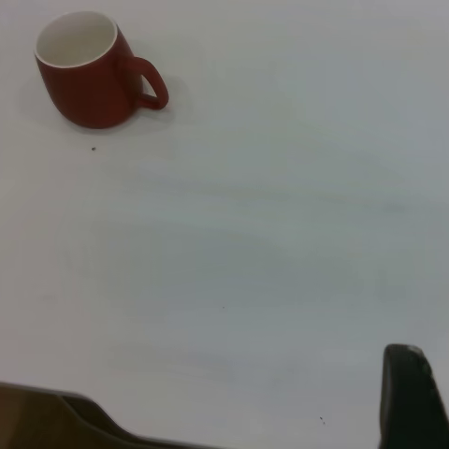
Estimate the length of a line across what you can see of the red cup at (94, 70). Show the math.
Real size ≈ 9.4 cm
Edges: (49, 93), (131, 52)
Apparent size = sqrt((131 - 49)^2 + (93 - 52)^2) = 92 px
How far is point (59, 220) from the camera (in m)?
0.55
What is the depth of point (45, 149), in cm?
59.6
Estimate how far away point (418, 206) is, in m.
0.55
